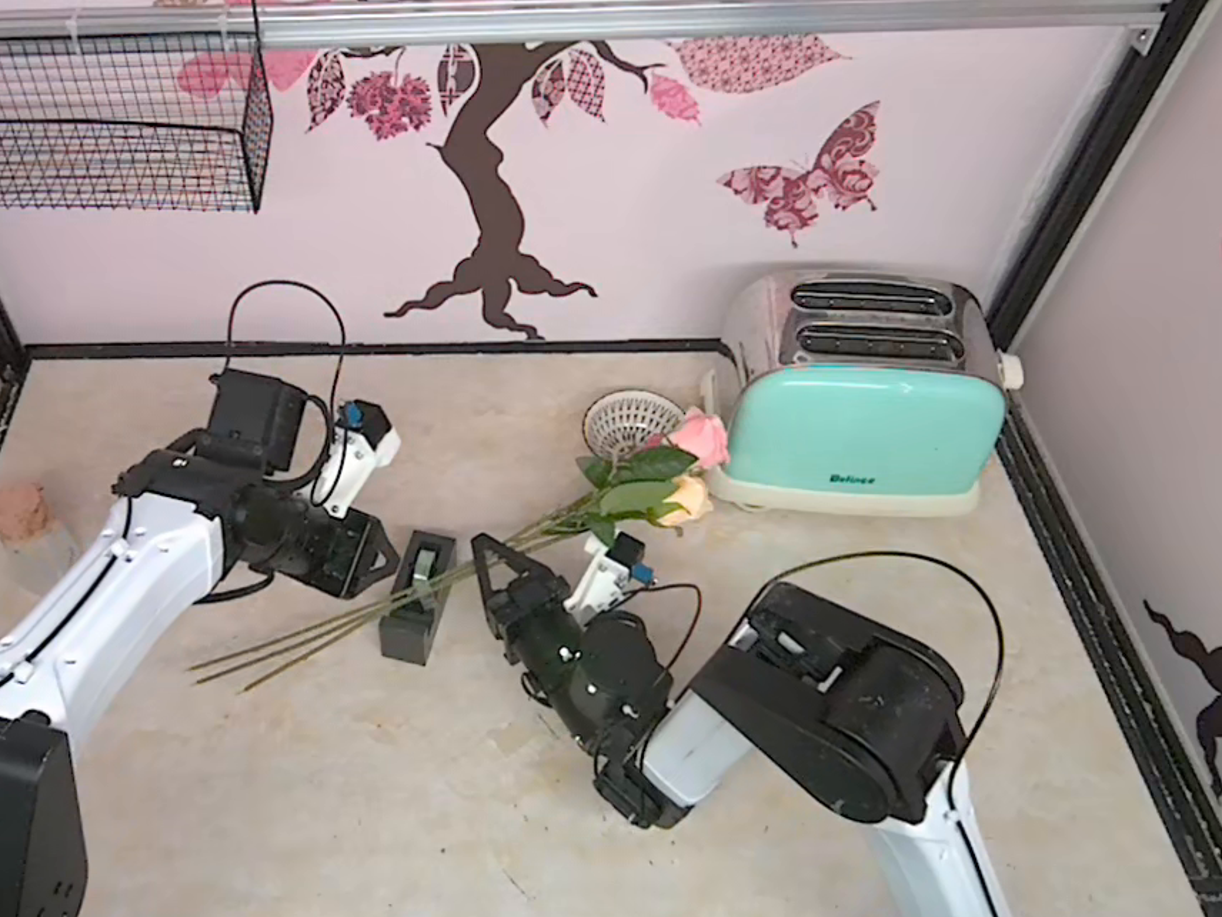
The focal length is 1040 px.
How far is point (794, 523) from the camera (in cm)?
107.3
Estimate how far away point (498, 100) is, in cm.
104.4
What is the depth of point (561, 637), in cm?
84.1
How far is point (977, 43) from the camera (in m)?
1.01
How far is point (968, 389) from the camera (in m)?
0.96
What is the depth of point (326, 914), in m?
0.83
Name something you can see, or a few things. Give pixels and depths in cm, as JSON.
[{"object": "mint green toaster", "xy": [860, 393], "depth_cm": 97.5}, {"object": "glass jar with cork", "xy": [24, 514], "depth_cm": 94.8}, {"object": "black wire basket", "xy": [63, 100], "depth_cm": 95.7}]
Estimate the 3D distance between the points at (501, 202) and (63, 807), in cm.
82.3
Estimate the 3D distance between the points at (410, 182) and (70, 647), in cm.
73.0
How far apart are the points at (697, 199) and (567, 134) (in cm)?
17.2
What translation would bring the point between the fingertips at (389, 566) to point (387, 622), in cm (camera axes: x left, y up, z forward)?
0.6, -6.0, 7.6
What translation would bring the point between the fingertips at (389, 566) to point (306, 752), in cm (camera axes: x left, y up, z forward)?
7.7, -17.2, 5.3
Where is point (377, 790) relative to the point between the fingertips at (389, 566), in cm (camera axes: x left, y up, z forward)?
1.2, -19.8, 2.9
